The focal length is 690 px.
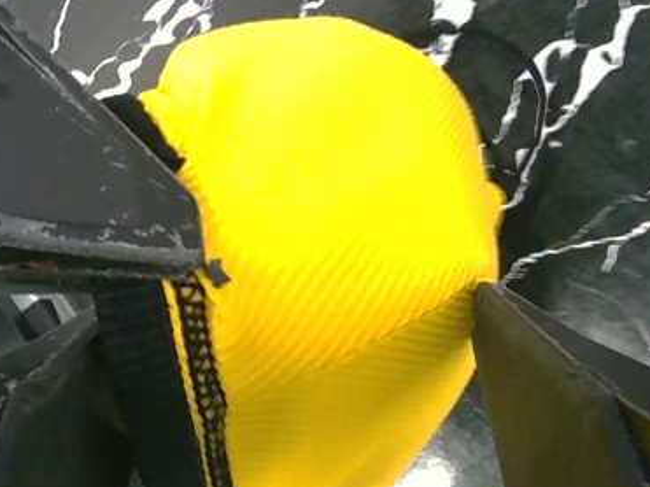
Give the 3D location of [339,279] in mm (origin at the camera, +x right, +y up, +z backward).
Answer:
(2, -6, -114)

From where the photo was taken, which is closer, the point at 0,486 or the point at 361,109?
the point at 0,486

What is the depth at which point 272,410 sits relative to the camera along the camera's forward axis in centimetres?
11.6

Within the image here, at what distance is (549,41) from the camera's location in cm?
26.0

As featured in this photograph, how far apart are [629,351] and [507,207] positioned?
2.64 inches

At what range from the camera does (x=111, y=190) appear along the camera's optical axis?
0.093 meters

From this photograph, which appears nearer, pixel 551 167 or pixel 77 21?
pixel 551 167

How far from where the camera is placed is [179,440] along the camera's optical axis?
10.5cm

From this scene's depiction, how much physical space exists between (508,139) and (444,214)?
0.472 ft

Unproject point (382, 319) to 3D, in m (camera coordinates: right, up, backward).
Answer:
(0.010, -0.013, -0.119)

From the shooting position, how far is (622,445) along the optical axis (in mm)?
77

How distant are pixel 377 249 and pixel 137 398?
0.150 feet

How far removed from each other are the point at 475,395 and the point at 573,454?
0.564 feet

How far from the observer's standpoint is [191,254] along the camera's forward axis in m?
0.099

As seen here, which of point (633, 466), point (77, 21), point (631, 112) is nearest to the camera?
point (633, 466)

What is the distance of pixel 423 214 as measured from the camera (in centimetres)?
12.6

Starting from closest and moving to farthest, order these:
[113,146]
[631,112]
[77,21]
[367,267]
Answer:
[113,146], [367,267], [631,112], [77,21]

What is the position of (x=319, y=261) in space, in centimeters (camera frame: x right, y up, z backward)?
(-0.1, -0.3, -11.3)

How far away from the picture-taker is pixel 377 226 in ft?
0.391

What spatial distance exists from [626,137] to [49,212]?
8.83 inches

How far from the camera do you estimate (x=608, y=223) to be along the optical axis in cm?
25.2

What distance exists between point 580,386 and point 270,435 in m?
0.053
